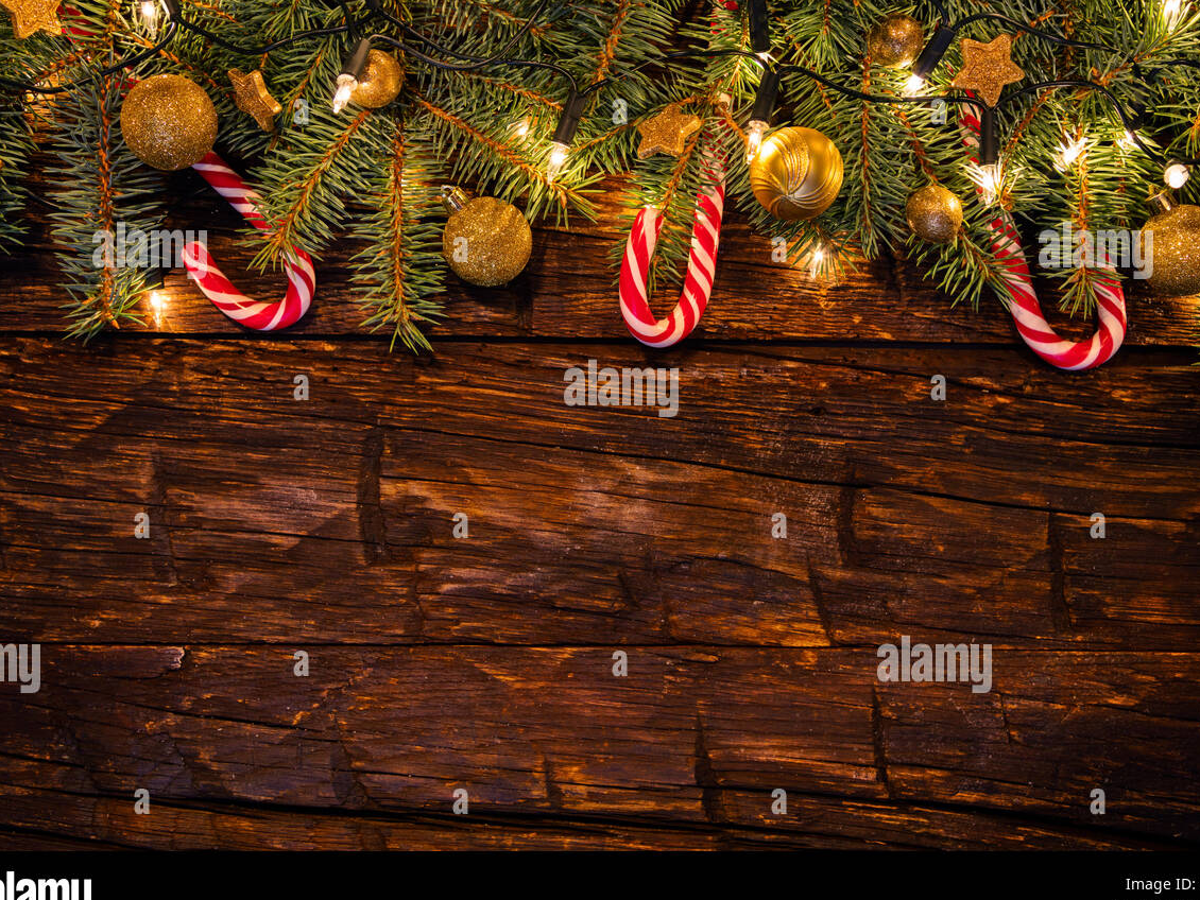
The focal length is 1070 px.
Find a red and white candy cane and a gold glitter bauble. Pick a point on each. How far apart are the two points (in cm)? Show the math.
Red and white candy cane: at (1030, 299), depth ≈ 40.3 cm
Gold glitter bauble: at (795, 173), depth ≈ 36.1 cm
Gap in the image plane ≈ 10.2 cm
Depth gap = 40.3 - 36.1 = 4.2 cm
Distance = sqrt(gap in the image plane^2 + depth gap^2) = sqrt(10.2^2 + 4.2^2) = 11.0 cm
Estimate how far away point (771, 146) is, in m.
0.37
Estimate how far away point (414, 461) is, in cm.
40.7
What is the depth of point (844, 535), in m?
0.41
